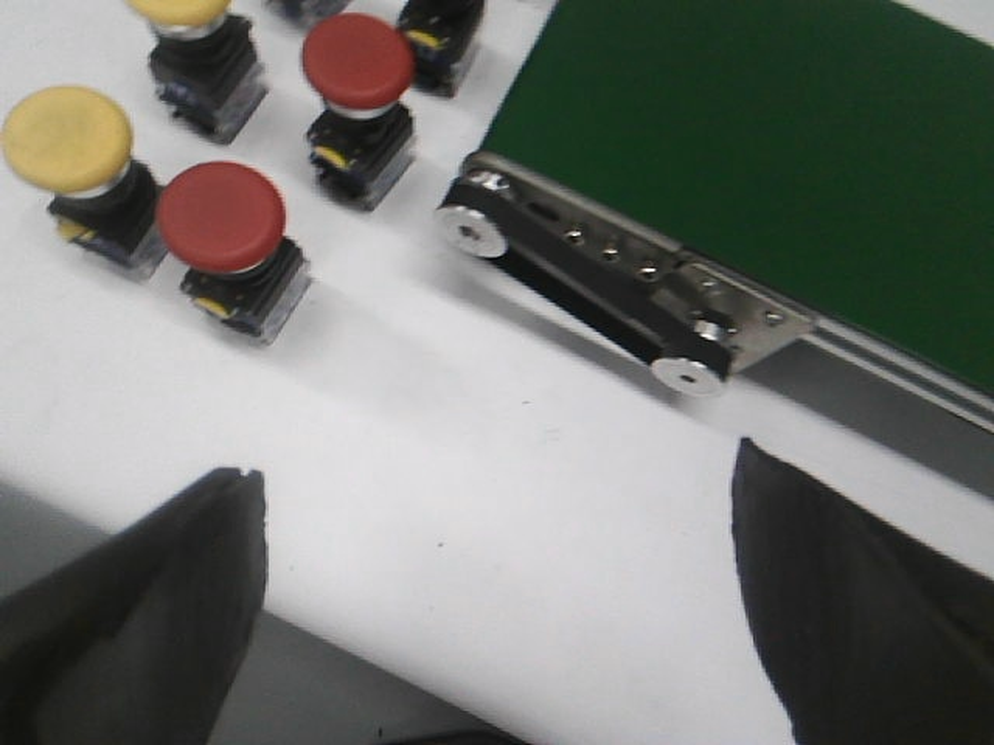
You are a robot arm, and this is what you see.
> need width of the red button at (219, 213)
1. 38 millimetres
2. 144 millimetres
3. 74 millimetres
1
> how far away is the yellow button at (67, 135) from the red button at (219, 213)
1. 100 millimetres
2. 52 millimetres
2
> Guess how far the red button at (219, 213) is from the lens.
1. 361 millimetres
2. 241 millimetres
2
